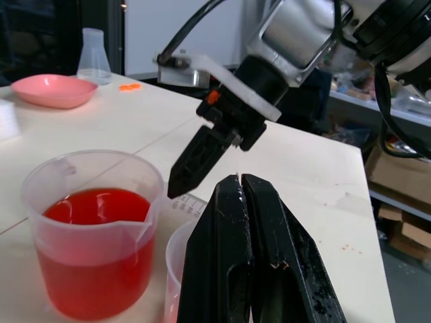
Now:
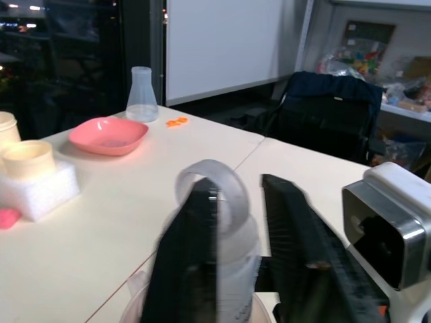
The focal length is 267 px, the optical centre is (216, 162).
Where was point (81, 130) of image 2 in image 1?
[27, 82]
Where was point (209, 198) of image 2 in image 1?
on the gripper
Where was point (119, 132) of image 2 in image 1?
[68, 89]
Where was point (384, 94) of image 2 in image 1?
[333, 81]
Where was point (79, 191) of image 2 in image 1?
[20, 133]
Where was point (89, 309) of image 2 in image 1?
[18, 216]
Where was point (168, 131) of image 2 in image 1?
[120, 94]
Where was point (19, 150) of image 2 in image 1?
out of view
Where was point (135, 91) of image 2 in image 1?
[86, 53]
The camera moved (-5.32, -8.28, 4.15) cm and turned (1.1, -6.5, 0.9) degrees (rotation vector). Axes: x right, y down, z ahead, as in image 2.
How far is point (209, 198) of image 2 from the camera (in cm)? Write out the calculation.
In image 1: it moves with the camera, so can't triangulate
Depth by eye ~ 8.1 cm
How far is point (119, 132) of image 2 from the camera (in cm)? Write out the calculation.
In image 1: (68, 89)
Lens distortion: small
With the camera's turn undone = (68, 89) rotated by (-1.1, 6.5, -0.9) degrees = (105, 100)
Disparity in y = 100 - 132 = -32 px
Pixels from centre = 100 - 162 = -62 px
Depth = (focal length * move down - pixels from centre * move ahead) / disparity = (267 * (-8.28) - (-62) * 4.15) / (-32) = (-2210.76 - (-257.3)) / (-32) = -1953.46 / (-32) = 61.0 cm
